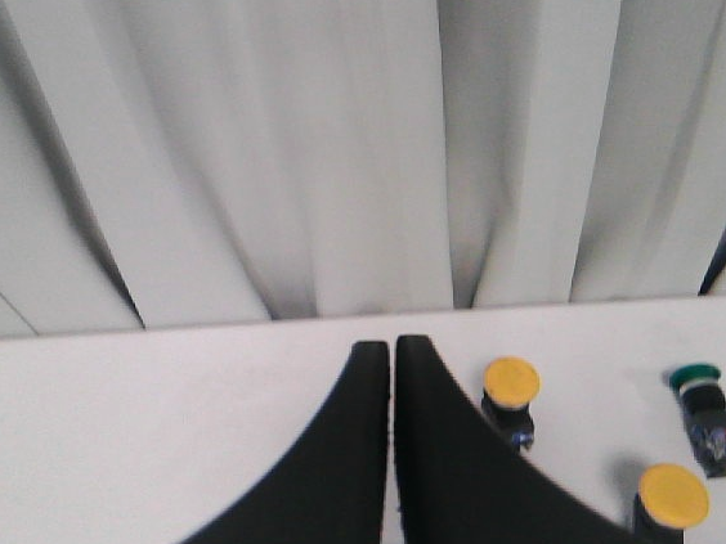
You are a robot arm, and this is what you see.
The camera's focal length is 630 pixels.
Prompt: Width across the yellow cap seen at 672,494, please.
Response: About 0.038m

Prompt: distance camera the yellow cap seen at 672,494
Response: About 0.372m

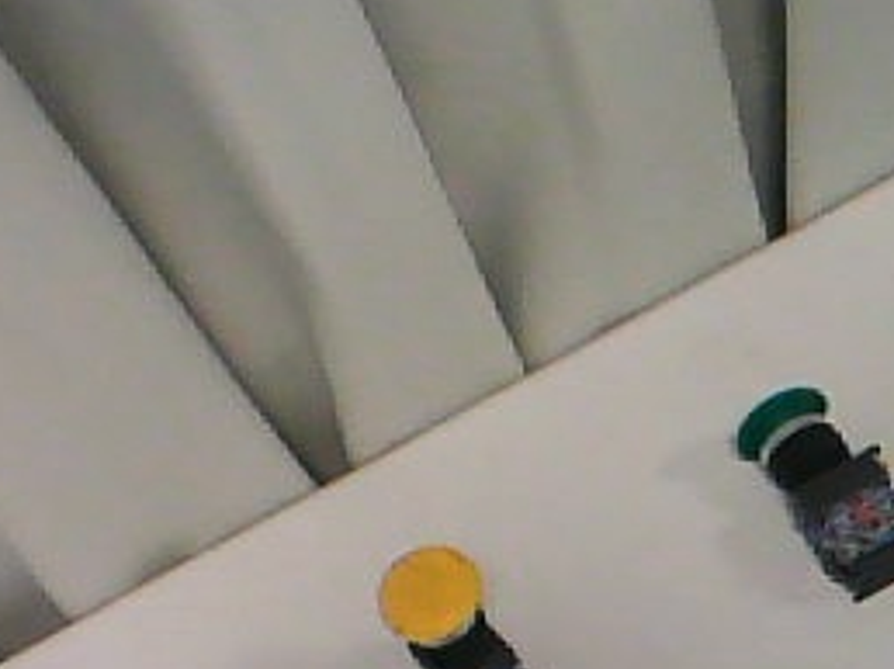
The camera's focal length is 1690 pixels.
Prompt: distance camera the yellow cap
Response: About 0.607m

